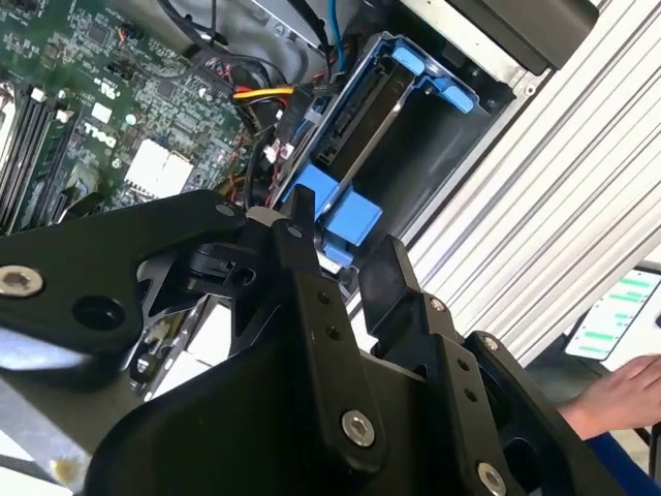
1. what depth is the spot at <401, 295> at
[mm]
129
2. What's the camera's distance to the spot at <480, 282> (mm)?
436
3. How much extra depth does the spot at <25, 140> have over the spot at <473, 103> (mm)?
132
4. Please estimate how far the spot at <401, 295> lies from the spot at <480, 282>. [mm]
338
5. Roughly how far is the spot at <220, 169> from the spot at <473, 103> in the actual scene (mm)?
227
